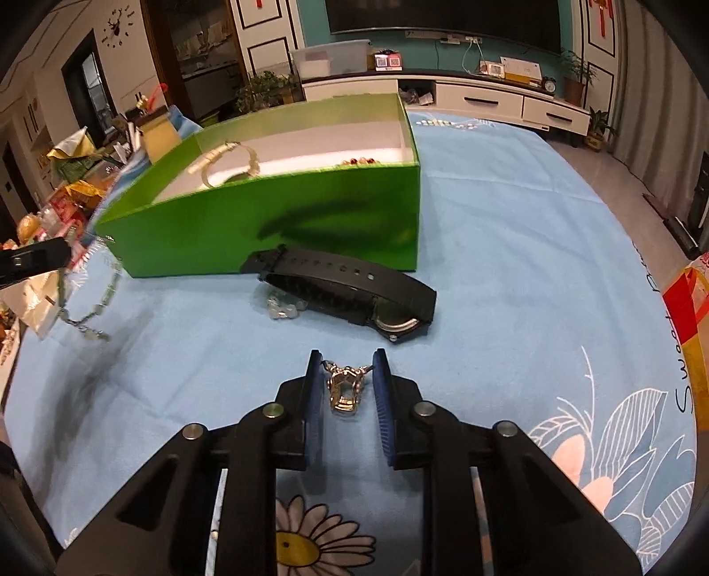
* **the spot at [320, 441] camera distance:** 0.112m
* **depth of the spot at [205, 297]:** 0.181m
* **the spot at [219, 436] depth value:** 0.068m
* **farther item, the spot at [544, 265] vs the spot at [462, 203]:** the spot at [462, 203]
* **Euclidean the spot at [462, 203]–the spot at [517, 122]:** 1.815m
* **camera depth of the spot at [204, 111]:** 2.294m
